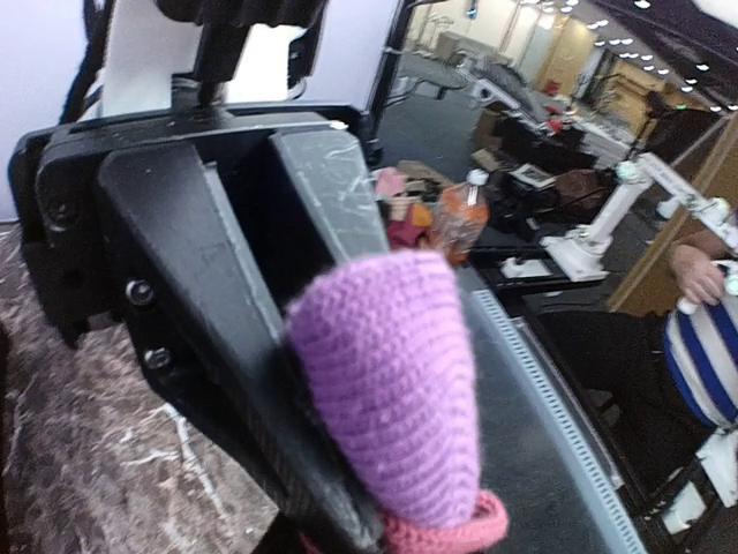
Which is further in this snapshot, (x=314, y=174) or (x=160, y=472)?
(x=160, y=472)

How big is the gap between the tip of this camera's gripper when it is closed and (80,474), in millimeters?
448

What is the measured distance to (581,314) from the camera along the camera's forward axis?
865 millimetres

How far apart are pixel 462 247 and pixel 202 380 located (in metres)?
0.747

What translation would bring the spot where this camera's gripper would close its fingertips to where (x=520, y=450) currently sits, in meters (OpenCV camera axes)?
(0.241, 0.205, 0.434)

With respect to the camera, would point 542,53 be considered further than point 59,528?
Yes

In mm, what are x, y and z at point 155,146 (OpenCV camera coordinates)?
(-39, -25, 65)

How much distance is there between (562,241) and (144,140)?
1.058 metres

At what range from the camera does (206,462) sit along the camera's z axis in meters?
0.411

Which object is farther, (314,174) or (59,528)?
(59,528)

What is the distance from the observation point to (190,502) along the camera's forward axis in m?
0.369

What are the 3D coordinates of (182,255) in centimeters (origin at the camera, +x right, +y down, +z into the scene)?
(-2.7, -0.4, 5.7)

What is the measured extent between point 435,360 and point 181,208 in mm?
47

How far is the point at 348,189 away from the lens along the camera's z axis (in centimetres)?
7.9

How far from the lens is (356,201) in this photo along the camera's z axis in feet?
0.256

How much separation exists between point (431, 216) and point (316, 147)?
719mm

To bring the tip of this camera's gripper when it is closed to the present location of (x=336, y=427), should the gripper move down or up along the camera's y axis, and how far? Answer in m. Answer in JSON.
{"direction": "up", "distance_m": 0.035}

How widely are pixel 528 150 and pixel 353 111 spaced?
3.601m

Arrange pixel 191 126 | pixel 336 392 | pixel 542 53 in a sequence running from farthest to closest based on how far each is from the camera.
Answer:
pixel 542 53 > pixel 191 126 > pixel 336 392

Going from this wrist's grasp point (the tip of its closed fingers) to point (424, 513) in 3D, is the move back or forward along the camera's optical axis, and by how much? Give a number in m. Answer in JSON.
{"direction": "back", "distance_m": 0.046}

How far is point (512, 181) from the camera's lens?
2.966 metres

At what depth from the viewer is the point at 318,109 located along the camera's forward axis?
4.26 inches

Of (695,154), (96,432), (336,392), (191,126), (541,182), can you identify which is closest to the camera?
(336,392)

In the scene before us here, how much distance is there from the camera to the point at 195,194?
63 millimetres

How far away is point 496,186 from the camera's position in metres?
3.038

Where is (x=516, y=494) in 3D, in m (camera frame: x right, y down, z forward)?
(0.219, 0.302, 0.468)

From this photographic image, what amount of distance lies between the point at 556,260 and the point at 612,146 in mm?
3564
